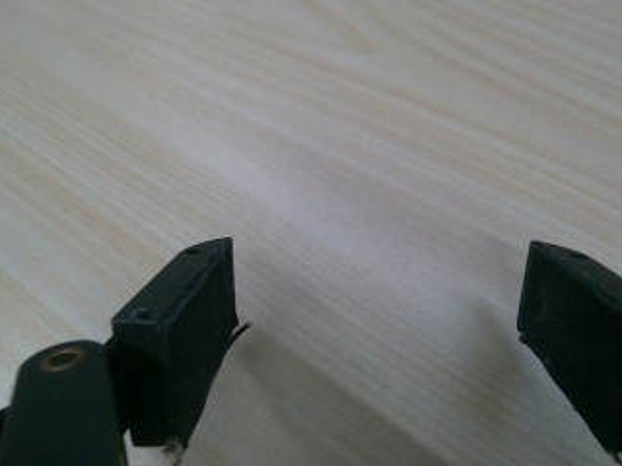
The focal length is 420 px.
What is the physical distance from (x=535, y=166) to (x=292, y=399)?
0.10 meters

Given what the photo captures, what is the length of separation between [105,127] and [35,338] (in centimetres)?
7.0

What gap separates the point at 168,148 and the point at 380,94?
73mm

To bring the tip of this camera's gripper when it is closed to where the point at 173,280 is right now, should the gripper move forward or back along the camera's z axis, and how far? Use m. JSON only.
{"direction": "back", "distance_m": 0.035}

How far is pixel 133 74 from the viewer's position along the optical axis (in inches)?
6.05

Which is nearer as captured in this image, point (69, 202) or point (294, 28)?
point (69, 202)

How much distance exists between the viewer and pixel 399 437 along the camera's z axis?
0.10m

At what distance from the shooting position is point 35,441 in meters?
0.05

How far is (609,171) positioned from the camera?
0.13 metres

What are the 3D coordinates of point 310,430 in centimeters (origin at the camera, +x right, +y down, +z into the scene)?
(0.0, 4.7, 10.1)

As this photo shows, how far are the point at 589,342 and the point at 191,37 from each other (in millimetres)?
160

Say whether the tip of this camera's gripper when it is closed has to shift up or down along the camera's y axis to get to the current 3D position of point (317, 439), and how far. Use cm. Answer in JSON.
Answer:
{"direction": "down", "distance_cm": 4.1}

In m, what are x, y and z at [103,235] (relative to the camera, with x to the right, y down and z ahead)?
(-0.060, 0.001, 0.126)

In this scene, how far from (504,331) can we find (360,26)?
0.399ft

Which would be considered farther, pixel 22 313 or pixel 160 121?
pixel 160 121

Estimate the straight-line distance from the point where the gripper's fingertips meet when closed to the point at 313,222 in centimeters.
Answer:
2.3

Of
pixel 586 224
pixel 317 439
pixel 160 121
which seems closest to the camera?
pixel 317 439

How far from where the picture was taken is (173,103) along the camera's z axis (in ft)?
0.48

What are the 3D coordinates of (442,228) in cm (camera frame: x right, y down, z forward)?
(3.9, -0.1, 12.2)

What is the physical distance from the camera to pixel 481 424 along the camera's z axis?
9.9cm

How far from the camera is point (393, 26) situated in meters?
0.16

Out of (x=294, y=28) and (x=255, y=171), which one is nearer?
(x=255, y=171)

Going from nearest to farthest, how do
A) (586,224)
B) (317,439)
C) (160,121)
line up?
(317,439) → (586,224) → (160,121)

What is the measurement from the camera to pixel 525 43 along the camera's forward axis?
0.15 m

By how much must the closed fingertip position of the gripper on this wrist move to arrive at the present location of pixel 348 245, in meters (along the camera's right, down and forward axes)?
(-0.004, -0.005, 0.009)

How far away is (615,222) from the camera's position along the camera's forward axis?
0.393 feet
